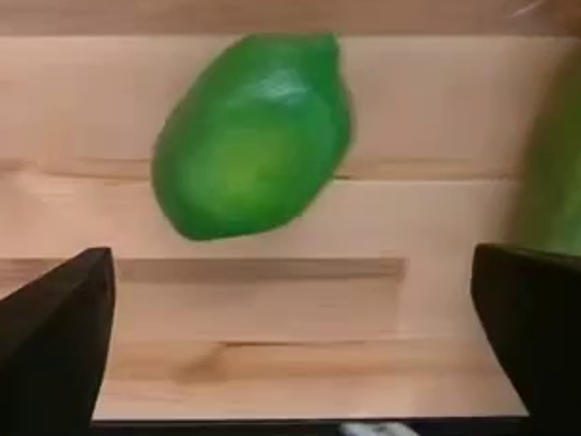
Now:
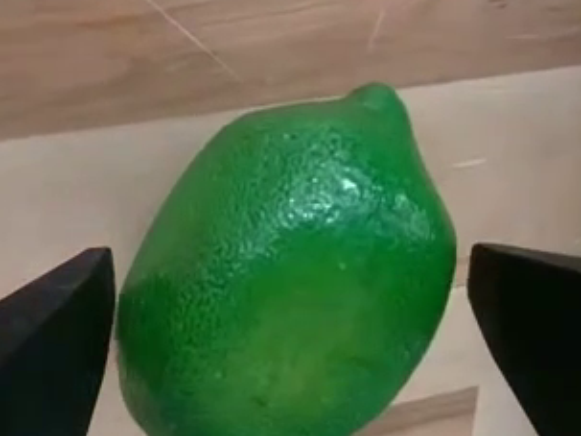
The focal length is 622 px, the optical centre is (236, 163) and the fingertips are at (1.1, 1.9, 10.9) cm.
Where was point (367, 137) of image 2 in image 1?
[306, 59]
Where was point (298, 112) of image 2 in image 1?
[274, 38]
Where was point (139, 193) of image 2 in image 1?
[185, 77]
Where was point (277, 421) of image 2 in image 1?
[228, 202]
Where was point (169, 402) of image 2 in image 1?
[170, 177]
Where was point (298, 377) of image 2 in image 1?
[241, 179]
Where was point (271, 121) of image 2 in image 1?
[258, 41]
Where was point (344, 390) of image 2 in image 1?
[268, 192]
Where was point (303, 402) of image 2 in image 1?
[244, 194]
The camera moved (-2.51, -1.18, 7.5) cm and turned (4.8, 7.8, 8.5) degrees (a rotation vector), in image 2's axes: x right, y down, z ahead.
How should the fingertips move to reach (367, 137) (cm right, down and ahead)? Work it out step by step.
Match in image 1: (306, 59)
Lens distortion: small
With the camera's turn undone = (306, 59) rotated by (-4.8, -7.8, -8.5) degrees = (209, 109)
Parallax in x = 209 − 367 = -158 px
Pixels from centre = 209 − 236 = -27 px
Depth = (focal length × move right − pixels from centre × move ahead) ÷ parallax = (622 × (-2.51) − (-27) × 7.5) ÷ (-158) = (-1561.22 − (-202.5)) ÷ (-158) = -1358.72 ÷ (-158) = 8.6 cm
Right of the camera = (x − centre x) × depth ÷ focal length = (367 − 236) × 8.6 ÷ 622 = 1.8 cm
Down from the camera = (y − centre y) × depth ÷ focal length = (137 − 163) × 8.6 ÷ 622 = -0.4 cm
From the fingertips = (right, down, depth) − fingertips = (1.8, -0.4, 8.6) − (1.1, 1.9, 10.9) = (0.7, -2.3, -2.3) cm
If I closed now, would that point be between the fingertips? no
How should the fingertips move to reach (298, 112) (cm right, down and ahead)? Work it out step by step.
Match in image 1: (274, 38)
Lens distortion: small
With the camera's turn undone = (274, 38) rotated by (-4.8, -7.8, -8.5) degrees = (175, 93)
Parallax in x = 175 − 298 = -123 px
Pixels from centre = 175 − 236 = -61 px
Depth = (focal length × move right − pixels from centre × move ahead) ÷ parallax = (622 × (-2.51) − (-61) × 7.5) ÷ (-123) = (-1561.22 − (-457.5)) ÷ (-123) = -1103.72 ÷ (-123) = 9.0 cm
Right of the camera = (x − centre x) × depth ÷ focal length = (298 − 236) × 9.0 ÷ 622 = 0.9 cm
Down from the camera = (y − centre y) × depth ÷ focal length = (112 − 163) × 9.0 ÷ 622 = -0.7 cm
From the fingertips = (right, down, depth) − fingertips = (0.9, -0.7, 9.0) − (1.1, 1.9, 10.9) = (-0.2, -2.6, -1.9) cm
If I closed now, would that point be between the fingertips? no
